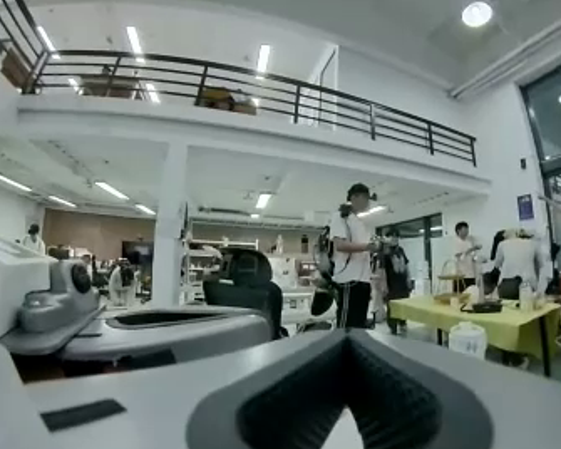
Question: In this picture, how far from the camera is the spot at pixel (498, 111)? Answer in m.
Answer: 3.75

Question: Given 0.78 metres, is the spot at pixel (342, 429) nearer the camera than that? (yes/no)
Answer: yes

Question: Seen from the camera, which is farther off, the spot at pixel (503, 325) or the spot at pixel (514, 211)?
Answer: spot at pixel (514, 211)

Question: camera to the spot at pixel (380, 25) distance pls
Answer in m.
Answer: 3.91

Question: I want to know how far the spot at pixel (501, 57) is from the camera. Answer in m.
Answer: 3.19

Question: How far from the camera would you say the spot at pixel (344, 4) is? Answer in m.
Answer: 3.68

